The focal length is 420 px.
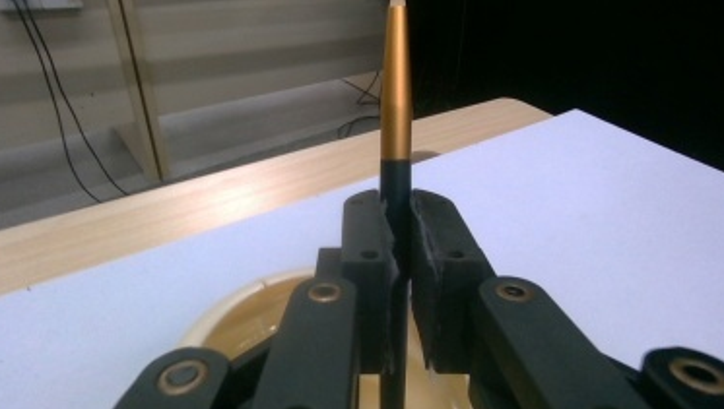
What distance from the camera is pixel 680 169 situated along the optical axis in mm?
447

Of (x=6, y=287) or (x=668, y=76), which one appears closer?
(x=6, y=287)

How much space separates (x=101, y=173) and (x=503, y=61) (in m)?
1.317

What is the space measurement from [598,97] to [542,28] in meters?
0.248

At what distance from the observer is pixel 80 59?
3.561ft

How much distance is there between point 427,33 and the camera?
1331 millimetres

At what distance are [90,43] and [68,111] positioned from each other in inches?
7.66

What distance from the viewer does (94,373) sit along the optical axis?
0.207 meters

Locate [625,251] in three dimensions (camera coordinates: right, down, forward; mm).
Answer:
(204, 36, 329)

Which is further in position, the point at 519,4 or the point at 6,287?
the point at 519,4

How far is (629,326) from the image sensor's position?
267 millimetres

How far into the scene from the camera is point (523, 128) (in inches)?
19.43

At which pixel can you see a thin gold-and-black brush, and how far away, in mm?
(394,92), 93 mm

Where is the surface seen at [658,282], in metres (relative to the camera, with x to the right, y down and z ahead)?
(0.212, 0.056, 0.304)

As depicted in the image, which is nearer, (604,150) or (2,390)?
(2,390)

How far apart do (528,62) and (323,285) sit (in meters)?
1.297

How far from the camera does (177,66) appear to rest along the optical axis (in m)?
1.275

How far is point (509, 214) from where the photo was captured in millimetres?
352
